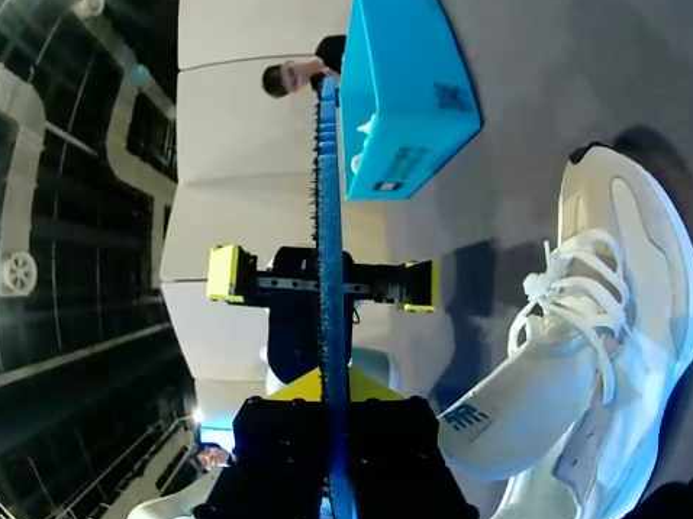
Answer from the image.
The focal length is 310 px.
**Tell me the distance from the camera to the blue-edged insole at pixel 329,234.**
8.6 cm

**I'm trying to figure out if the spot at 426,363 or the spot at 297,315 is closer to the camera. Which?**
the spot at 297,315

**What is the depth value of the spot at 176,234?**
162.3 cm

